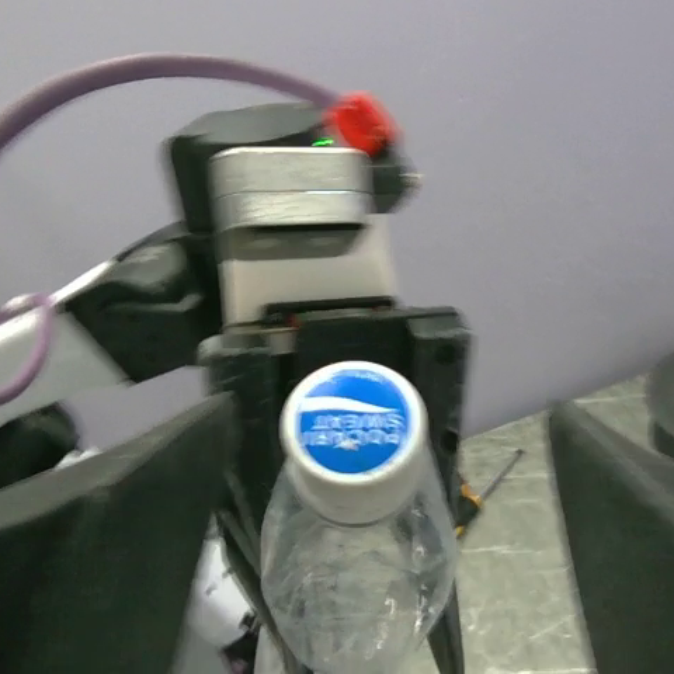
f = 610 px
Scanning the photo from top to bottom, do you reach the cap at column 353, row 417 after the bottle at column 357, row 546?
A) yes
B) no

B

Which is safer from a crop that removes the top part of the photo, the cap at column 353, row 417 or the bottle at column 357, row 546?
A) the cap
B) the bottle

B

